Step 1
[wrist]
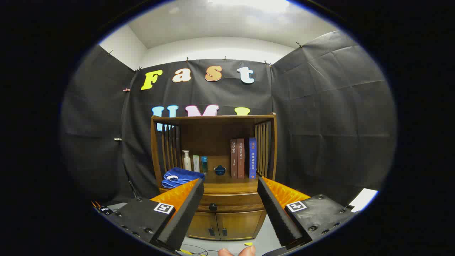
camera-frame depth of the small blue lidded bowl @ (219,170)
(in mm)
~677 millimeters

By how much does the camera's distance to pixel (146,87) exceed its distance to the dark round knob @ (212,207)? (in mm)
~687 millimeters

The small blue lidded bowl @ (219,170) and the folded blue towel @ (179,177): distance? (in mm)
~255 millimeters

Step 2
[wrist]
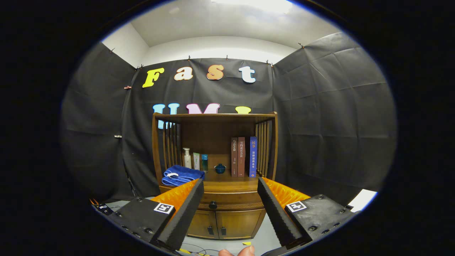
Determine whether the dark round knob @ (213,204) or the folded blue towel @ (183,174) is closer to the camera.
the dark round knob

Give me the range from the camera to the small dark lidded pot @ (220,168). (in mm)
~687 millimeters

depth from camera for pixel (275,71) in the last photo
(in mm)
~1309 millimeters

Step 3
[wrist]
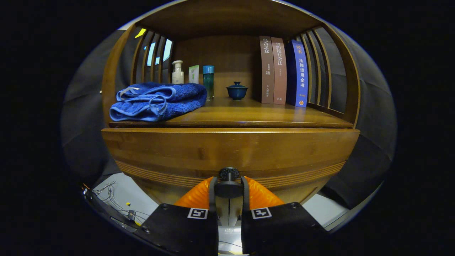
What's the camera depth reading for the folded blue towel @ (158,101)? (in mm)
~146 millimeters

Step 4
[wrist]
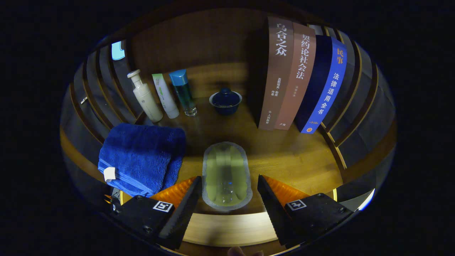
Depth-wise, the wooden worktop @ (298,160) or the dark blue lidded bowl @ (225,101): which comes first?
the wooden worktop

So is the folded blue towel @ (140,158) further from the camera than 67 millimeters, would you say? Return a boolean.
true

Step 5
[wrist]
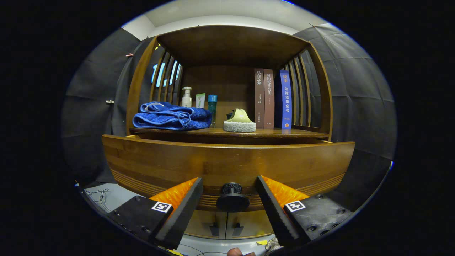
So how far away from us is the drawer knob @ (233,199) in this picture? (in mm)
~106 millimeters

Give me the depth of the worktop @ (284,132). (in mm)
~250 millimeters

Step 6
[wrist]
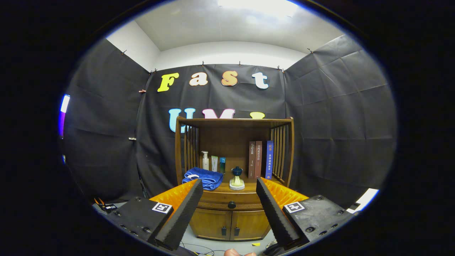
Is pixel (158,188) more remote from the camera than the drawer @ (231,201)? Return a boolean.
true

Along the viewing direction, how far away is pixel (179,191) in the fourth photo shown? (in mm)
~99 millimeters

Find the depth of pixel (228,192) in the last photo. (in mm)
~481 millimeters

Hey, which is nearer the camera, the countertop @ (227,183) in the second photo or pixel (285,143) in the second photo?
the countertop @ (227,183) in the second photo

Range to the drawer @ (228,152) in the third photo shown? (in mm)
~131 millimeters

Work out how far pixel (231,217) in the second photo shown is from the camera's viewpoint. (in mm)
~440 millimeters

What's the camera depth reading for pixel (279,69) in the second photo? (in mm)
~1204 millimeters

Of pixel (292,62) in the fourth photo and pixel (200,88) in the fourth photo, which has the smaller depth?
pixel (292,62) in the fourth photo

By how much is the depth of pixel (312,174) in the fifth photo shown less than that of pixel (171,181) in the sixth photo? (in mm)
1012 millimeters

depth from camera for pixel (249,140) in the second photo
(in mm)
~657 millimeters

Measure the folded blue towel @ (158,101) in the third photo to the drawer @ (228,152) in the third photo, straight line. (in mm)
~134 millimeters

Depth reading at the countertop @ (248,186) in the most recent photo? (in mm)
~542 millimeters

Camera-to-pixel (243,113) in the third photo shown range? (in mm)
~180 millimeters

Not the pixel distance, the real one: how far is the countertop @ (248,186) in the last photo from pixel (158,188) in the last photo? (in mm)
~1286 millimeters

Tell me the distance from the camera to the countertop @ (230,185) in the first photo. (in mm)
~544 millimeters

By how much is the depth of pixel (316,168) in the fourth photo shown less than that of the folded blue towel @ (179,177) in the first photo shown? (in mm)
325 millimeters

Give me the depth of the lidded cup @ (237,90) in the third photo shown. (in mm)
~340 millimeters

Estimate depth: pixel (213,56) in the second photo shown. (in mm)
~1299 millimeters

